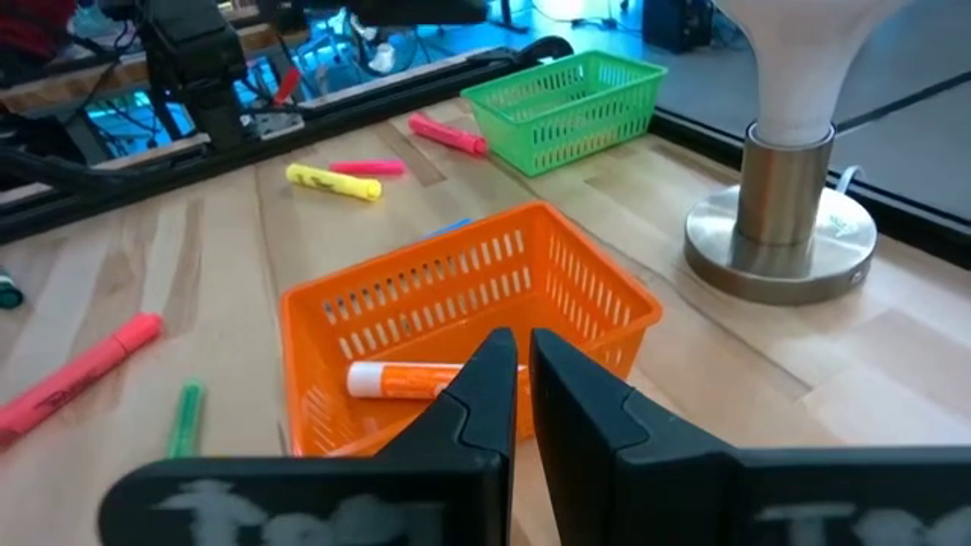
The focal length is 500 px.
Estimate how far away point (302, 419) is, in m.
0.188
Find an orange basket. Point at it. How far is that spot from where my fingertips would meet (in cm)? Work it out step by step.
Where the fingertips would meet: pixel (531, 353), depth ≈ 10.9 cm
Orange basket: pixel (513, 272), depth ≈ 28.9 cm
Ahead = object depth - fingertip depth = 28.9 - 10.9 = 18.0 cm
Right of the fingertips ≈ 0.7 cm
Down from the fingertips ≈ -1.7 cm
Distance = √(ahead² + right² + down²) = √(18.0² + 0.7² + (-1.7)²) = 18.1 cm
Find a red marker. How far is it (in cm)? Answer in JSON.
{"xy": [65, 384], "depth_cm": 29.5}
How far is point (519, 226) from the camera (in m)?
0.279
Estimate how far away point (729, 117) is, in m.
2.314
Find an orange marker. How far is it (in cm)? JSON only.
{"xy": [380, 379], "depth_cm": 24.9}
